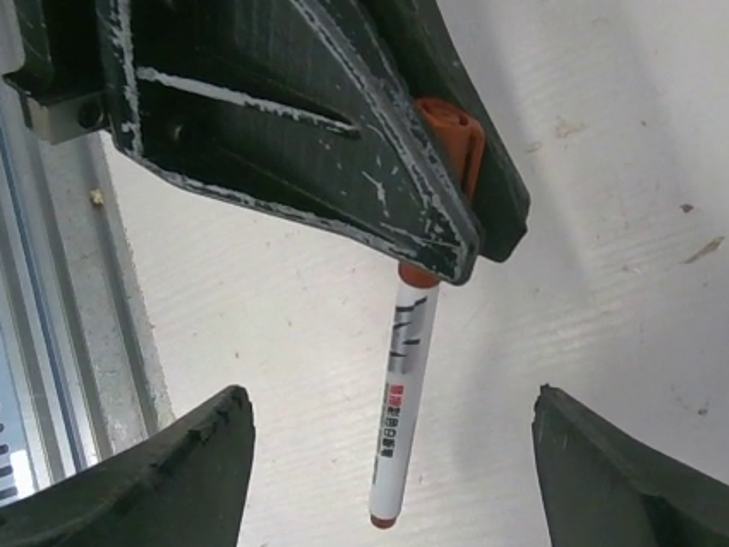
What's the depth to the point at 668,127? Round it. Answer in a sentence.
The camera is 24 centimetres from the point at 668,127.
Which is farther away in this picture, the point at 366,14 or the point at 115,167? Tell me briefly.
The point at 115,167.
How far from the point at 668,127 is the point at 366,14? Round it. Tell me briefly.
Around 16 centimetres, point to point.
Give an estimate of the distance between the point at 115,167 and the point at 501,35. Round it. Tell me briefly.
About 19 centimetres, straight-line.
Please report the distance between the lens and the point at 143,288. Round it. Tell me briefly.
About 32 centimetres.
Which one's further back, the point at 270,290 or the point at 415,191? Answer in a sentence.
It would be the point at 270,290.
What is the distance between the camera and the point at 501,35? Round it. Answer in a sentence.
It's 27 centimetres away.
